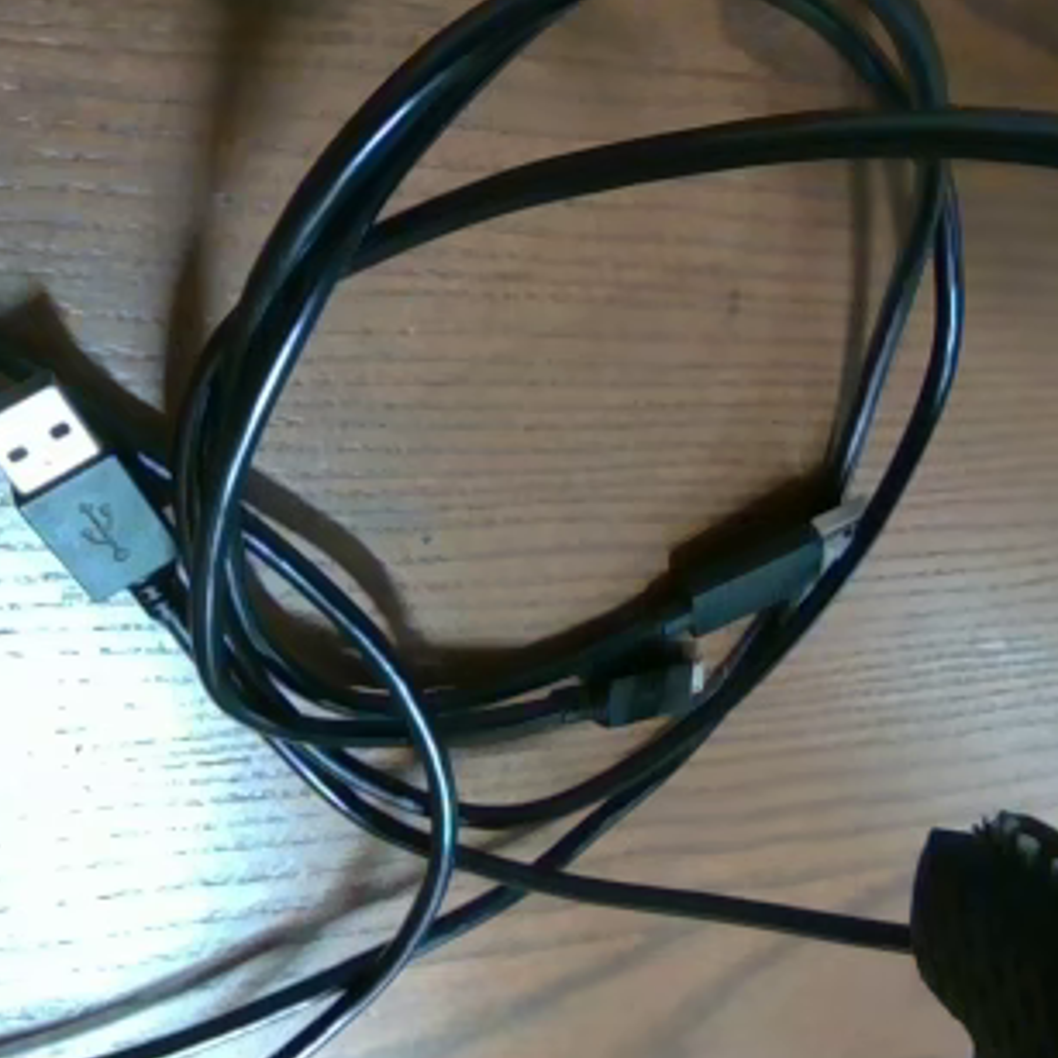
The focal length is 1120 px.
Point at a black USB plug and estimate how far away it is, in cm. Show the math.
Position in the image: (80, 501)
Edges: (11, 396), (137, 585)
Apparent span = √((137 − 11)² + (585 − 396)²) = 227 px
Real span ≈ 3.1 cm
Distance = focal length × real span ÷ apparent span = 1120 × 3.1 ÷ 227 = 15.3 cm
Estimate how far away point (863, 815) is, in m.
0.265
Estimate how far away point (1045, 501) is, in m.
0.246
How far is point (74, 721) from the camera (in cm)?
17.3
